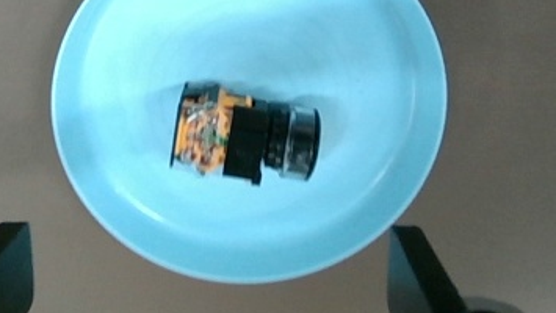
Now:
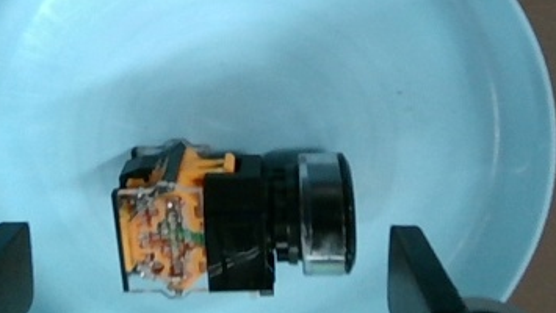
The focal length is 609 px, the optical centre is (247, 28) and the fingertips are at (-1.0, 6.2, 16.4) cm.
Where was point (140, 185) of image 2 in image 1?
[192, 103]
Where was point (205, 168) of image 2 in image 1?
[234, 101]
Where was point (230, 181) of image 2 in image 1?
[248, 112]
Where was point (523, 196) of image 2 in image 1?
[420, 154]
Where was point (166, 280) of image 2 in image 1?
[197, 164]
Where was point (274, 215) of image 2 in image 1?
[271, 136]
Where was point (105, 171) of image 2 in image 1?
[165, 93]
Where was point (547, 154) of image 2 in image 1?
[437, 134]
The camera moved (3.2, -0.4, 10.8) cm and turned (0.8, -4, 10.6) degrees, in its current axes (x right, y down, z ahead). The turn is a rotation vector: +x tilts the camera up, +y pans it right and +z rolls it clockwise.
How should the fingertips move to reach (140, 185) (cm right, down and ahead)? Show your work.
Match in image 1: (192, 103)
Lens distortion: small
With the camera's turn undone = (192, 103) rotated by (-0.8, 4, -10.6) degrees = (250, 116)
Shift in x = 250 - 140 = 110 px
Pixels from centre = 250 - 247 = 3 px
Depth = (focal length * move right - pixels from centre * move ahead) / shift = (609 * 3.2 - 3 * 10.8) / 110 = (1948.8 - 32.4) / 110 = 1916.4 / 110 = 17.4 cm
Right of the camera = (x - centre x) * depth / focal length = (140 - 247) * 17.4 / 609 = -3.1 cm
Down from the camera = (y - centre y) * depth / focal length = (185 - 28) * 17.4 / 609 = 4.5 cm
Offset = (right, down, depth) - fingertips = (-3.1, 4.5, 17.4) - (-1.0, 6.2, 16.4) = (-2.1, -1.7, 1.0) cm
Would closing now pinch that exact spot? maybe
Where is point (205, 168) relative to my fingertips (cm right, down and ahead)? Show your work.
Match in image 1: (234, 101)
Lens distortion: small
With the camera's turn undone = (234, 101) rotated by (-0.8, 4, -10.6) degrees = (291, 107)
Shift in x = 291 - 205 = 86 px
Pixels from centre = 291 - 247 = 44 px
Depth = (focal length * move right - pixels from centre * move ahead) / shift = (609 * 3.2 - 44 * 10.8) / 86 = (1948.8 - 475.2) / 86 = 1473.6 / 86 = 17.1 cm
Right of the camera = (x - centre x) * depth / focal length = (205 - 247) * 17.1 / 609 = -1.2 cm
Down from the camera = (y - centre y) * depth / focal length = (168 - 28) * 17.1 / 609 = 3.9 cm
Offset = (right, down, depth) - fingertips = (-1.2, 3.9, 17.1) - (-1.0, 6.2, 16.4) = (-0.2, -2.3, 0.7) cm
Would closing now pinch that exact spot? no
